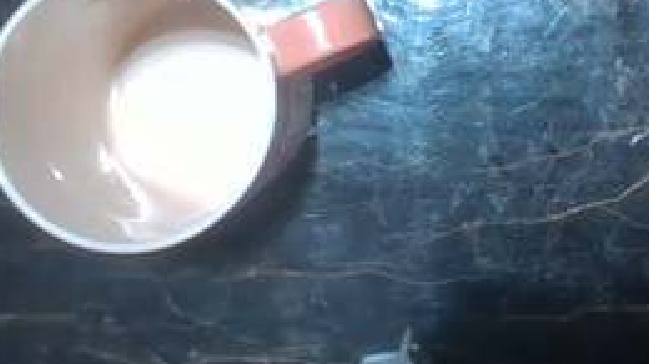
In this photo, of pixel [265, 33] and pixel [330, 268], the one closer to the camera is pixel [265, 33].
The actual distance between pixel [1, 21] and pixel [265, 33] is close to 0.145 meters.
The camera depth at pixel [587, 193] is 0.417 meters.
Pixel [1, 21] is at a depth of 0.434 meters.
Going straight from pixel [195, 195] to pixel [385, 268] covers 0.076 meters.
